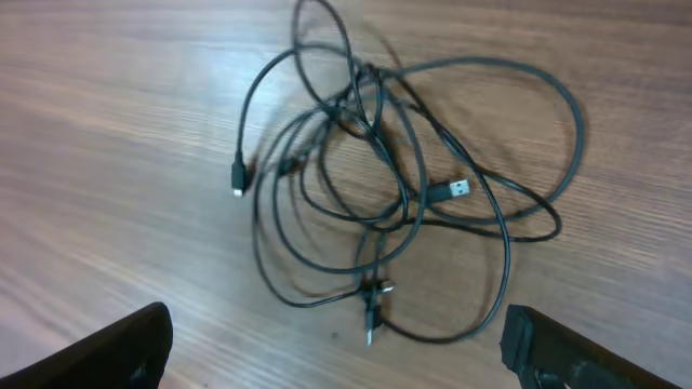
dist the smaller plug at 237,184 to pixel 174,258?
10.7 cm

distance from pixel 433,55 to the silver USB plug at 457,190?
10.1 cm

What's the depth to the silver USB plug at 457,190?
25.2 cm

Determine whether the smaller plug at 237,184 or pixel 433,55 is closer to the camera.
Pixel 433,55

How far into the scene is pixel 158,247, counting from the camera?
34.9 cm

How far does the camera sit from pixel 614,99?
22.2 cm

